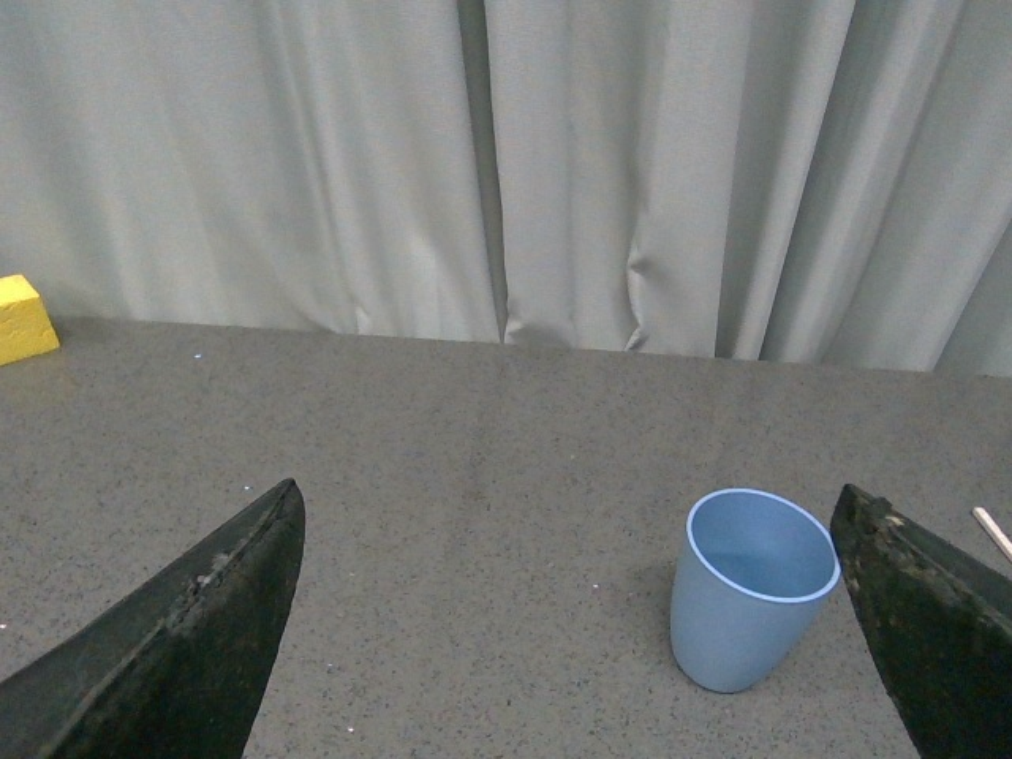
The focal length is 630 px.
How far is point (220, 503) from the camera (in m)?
0.47
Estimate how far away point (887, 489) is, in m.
0.54
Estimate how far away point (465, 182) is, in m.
0.59
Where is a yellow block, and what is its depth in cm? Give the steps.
Pixel: (24, 317)
Opposite edges: (30, 282), (30, 358)
Span in the image = 358 - 282 = 76 px
Real span ≈ 7.5 cm
Distance = focal length · real span / span in the image = 630 · 7.5 / 76 = 62.2 cm
